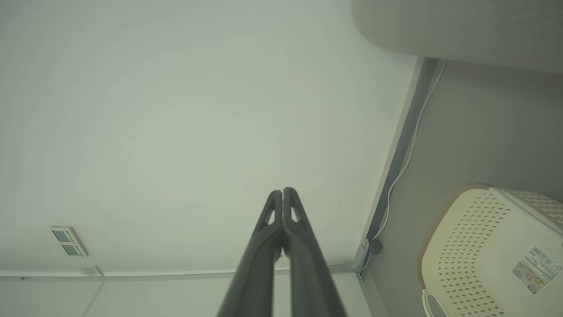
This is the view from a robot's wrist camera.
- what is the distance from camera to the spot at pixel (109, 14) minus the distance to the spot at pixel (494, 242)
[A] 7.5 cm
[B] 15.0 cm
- [A] 7.5 cm
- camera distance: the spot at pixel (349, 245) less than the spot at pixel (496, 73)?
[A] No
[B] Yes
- [A] No
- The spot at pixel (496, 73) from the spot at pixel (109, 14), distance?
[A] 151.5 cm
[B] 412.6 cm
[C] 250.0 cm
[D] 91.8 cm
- [D] 91.8 cm
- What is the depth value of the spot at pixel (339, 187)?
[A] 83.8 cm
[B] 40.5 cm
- [A] 83.8 cm
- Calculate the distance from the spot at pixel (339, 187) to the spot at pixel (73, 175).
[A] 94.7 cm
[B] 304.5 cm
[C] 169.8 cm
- [A] 94.7 cm
